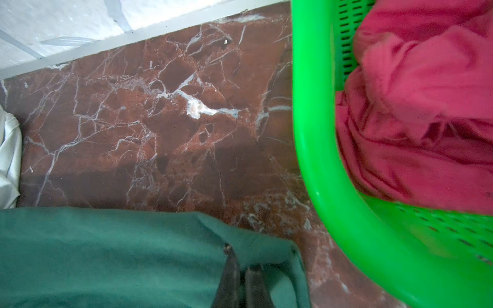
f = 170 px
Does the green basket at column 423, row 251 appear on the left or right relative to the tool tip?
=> The side of the gripper that the green basket at column 423, row 251 is on is the right.
